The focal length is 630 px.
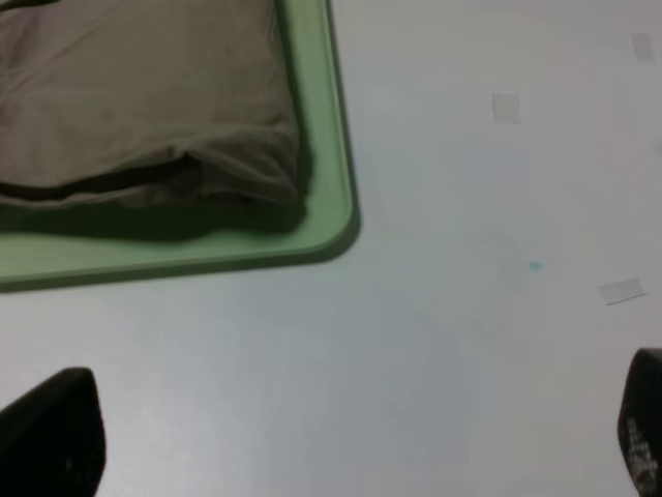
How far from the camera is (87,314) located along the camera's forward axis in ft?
1.277

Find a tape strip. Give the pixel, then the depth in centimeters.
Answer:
(625,291), 38.6 centimeters

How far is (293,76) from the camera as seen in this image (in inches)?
19.12

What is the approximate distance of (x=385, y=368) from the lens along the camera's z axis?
36.5 centimetres

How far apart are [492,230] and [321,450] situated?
0.585 ft

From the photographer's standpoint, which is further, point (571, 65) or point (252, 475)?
point (571, 65)

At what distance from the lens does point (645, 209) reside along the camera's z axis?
417 millimetres

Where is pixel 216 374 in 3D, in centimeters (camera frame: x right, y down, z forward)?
(-6.6, 7.5, 36.6)

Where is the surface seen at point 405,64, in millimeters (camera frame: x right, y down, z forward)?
(59, -140, 492)

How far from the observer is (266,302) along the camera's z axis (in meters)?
0.389

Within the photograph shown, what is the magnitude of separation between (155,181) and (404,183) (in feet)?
0.546

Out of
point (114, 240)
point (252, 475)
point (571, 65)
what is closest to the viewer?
point (252, 475)

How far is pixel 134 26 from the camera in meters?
0.461

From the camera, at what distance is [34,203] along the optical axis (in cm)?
38.5

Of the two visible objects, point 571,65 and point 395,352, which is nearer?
point 395,352

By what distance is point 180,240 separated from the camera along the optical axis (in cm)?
41.1

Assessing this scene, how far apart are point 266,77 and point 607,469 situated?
0.315 metres

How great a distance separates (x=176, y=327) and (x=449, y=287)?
169 mm
